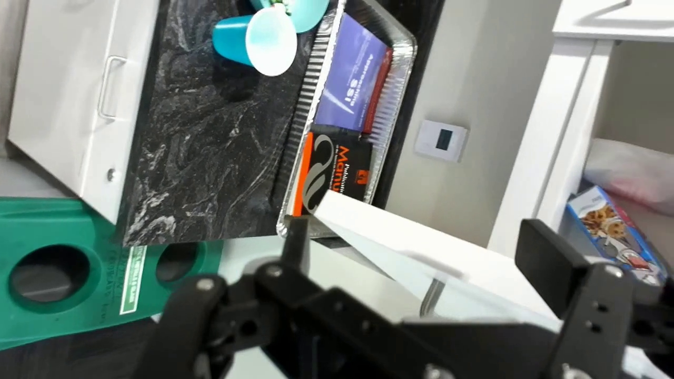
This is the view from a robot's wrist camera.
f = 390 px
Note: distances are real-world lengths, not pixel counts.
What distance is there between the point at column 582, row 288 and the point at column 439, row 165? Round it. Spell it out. eighty-eight centimetres
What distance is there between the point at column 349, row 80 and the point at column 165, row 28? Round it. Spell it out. forty-two centimetres
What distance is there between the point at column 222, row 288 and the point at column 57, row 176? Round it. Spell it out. ninety-six centimetres
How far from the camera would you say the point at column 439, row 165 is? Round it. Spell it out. ninety-six centimetres
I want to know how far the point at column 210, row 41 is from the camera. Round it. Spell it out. sixty-five centimetres
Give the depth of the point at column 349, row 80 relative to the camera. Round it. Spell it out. eighty-nine centimetres
